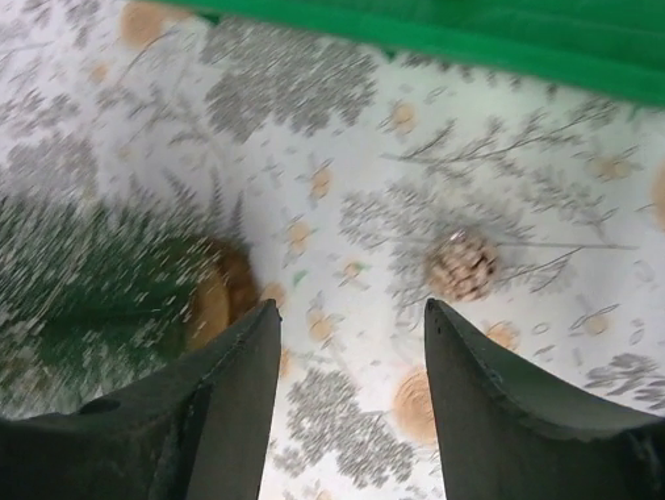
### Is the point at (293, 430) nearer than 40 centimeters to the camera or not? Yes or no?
yes

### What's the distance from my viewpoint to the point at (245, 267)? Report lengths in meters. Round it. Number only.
0.33

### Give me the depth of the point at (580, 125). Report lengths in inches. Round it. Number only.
10

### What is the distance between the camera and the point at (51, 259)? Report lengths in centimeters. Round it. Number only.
20

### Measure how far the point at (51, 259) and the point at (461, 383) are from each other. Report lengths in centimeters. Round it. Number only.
17

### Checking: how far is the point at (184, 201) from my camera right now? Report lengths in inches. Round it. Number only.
14

